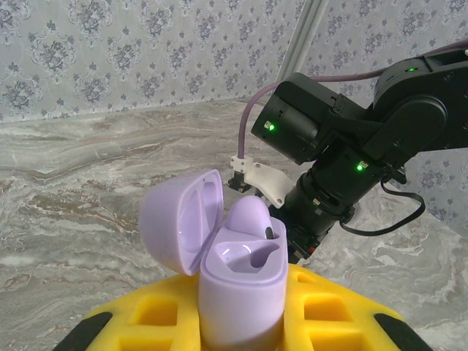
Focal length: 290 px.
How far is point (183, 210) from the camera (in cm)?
6.5
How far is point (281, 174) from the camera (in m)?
0.35
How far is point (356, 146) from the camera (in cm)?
24.4
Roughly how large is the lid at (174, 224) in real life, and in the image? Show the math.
True size ≈ 2.4 cm
Edge pixels: (157, 261), (200, 173)
Size in pixels = √((200 − 157)² + (261 − 173)²) = 98 px
